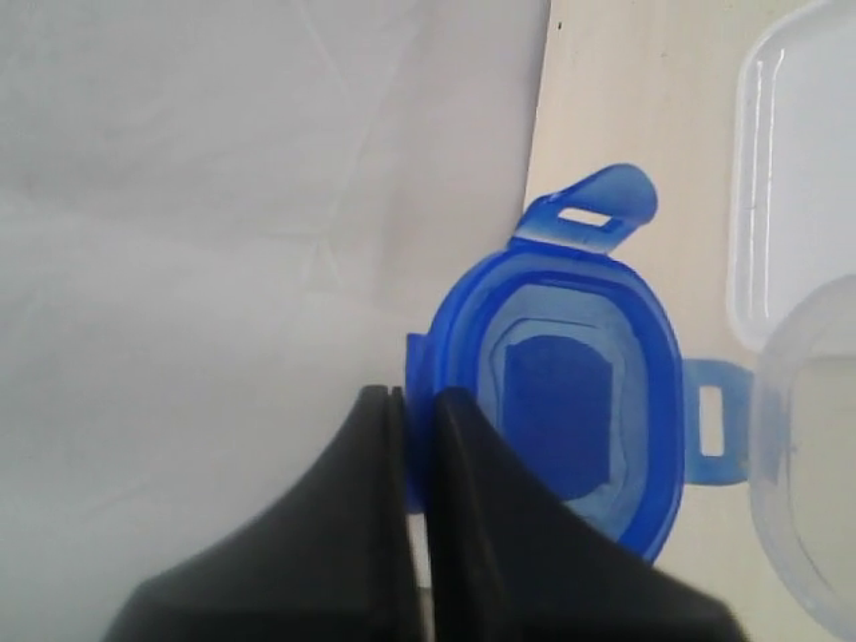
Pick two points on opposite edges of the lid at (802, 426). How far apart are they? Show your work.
Physical size ≈ 14.4 cm
Edges: (802, 302), (802, 605)
Apparent size = 605 - 302 = 303 px
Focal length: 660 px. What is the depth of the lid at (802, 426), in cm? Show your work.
Distance from the camera = focal length * physical size / apparent size = 660 * 14.4 / 303 = 31.4 cm
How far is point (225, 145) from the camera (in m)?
0.526
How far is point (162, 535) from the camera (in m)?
0.476
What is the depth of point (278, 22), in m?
0.556
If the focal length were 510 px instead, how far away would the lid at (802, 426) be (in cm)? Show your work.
Distance from the camera = focal length * physical size / apparent size = 510 * 14.4 / 303 = 24.2 cm
